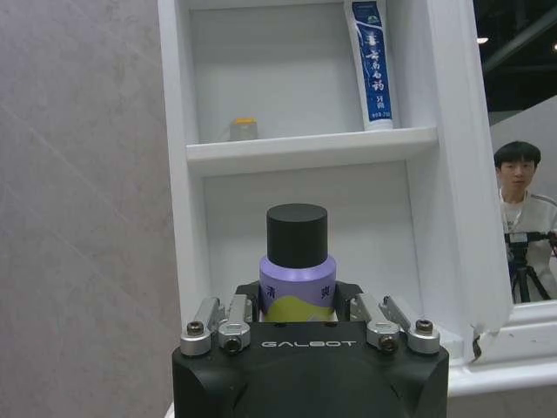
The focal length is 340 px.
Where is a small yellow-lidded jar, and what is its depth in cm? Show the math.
Pixel: (243, 129)
Edge pixels: (230, 129), (257, 129)
Size in pixels = 257 − 230 = 27 px
True size ≈ 3.2 cm
Distance from the camera = focal length × true size ÷ size in pixels = 340 × 3.2 ÷ 27 = 40.3 cm
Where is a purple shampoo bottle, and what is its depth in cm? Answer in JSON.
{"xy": [296, 260], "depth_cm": 17.9}
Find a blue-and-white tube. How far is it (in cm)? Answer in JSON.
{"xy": [373, 60], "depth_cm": 40.0}
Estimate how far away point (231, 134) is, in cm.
41.6
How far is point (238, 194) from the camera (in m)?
0.441
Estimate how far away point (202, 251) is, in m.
0.394
